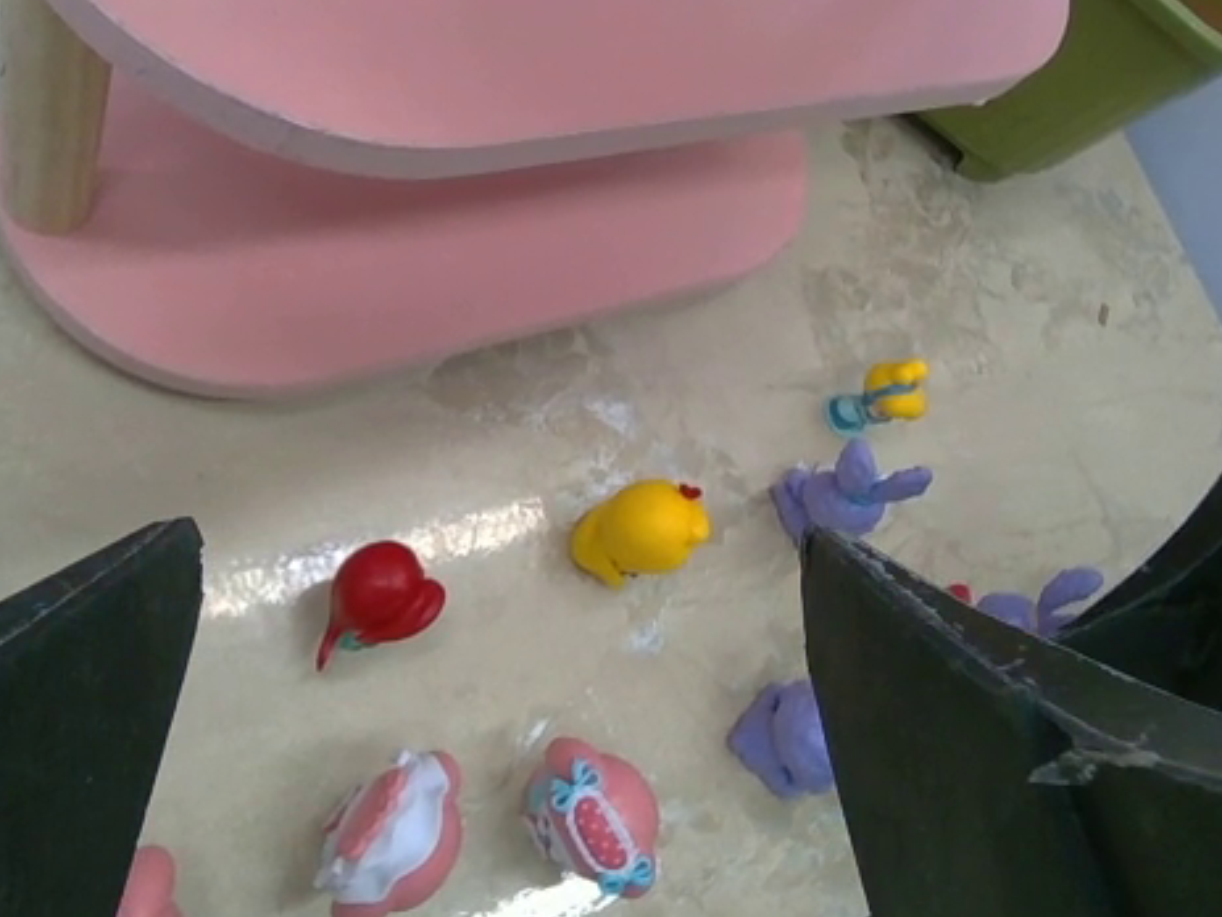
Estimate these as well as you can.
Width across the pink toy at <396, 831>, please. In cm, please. Roughly 4.9 cm
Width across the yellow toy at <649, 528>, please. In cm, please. Roughly 3.5 cm
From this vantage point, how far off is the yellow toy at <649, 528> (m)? Roughly 0.401 m
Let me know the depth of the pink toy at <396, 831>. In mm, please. Roughly 311 mm
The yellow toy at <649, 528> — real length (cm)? Roughly 6.0 cm
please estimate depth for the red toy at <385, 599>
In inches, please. Roughly 13.7 in
